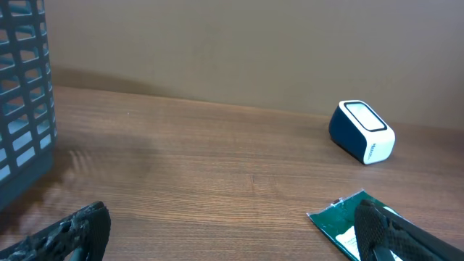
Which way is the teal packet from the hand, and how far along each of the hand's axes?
It needs 5.6 in to the right, 7.3 in down and 6.7 in forward.
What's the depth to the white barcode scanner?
17.8 in, roughly.
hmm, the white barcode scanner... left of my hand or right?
That's right.
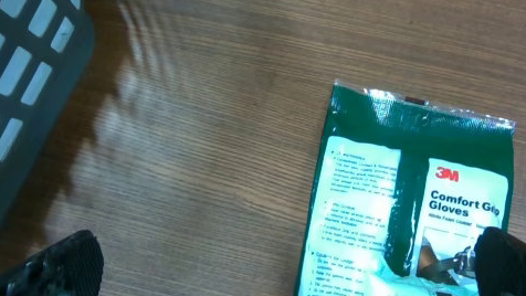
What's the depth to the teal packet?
9.7 in, roughly.
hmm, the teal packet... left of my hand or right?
That's right.
